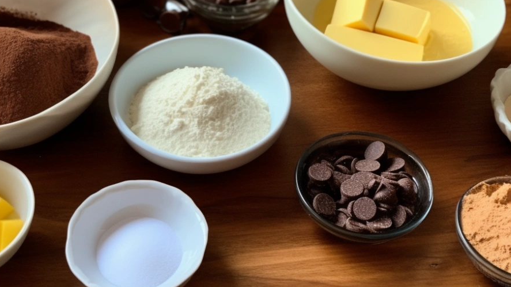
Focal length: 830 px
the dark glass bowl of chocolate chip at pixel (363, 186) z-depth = 62.7 centimeters
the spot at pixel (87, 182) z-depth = 66.7 centimeters
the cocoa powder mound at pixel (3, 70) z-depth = 65.9 centimeters
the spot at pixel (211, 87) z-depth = 68.2 centimeters
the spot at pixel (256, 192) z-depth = 66.6 centimeters
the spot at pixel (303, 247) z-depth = 63.3 centimeters
